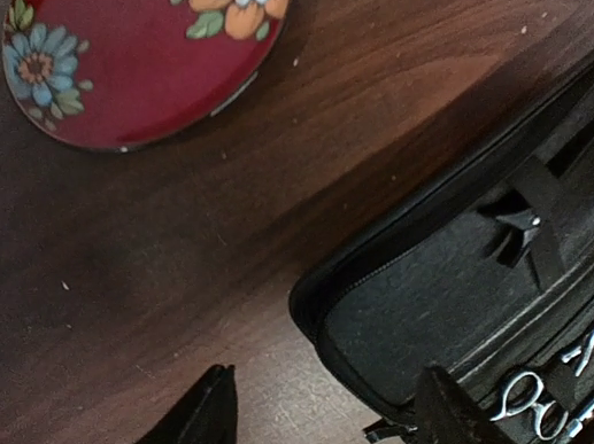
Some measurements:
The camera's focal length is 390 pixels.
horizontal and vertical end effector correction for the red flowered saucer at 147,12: 9 cm to the left / 10 cm up
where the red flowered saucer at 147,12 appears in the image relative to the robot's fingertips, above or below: above
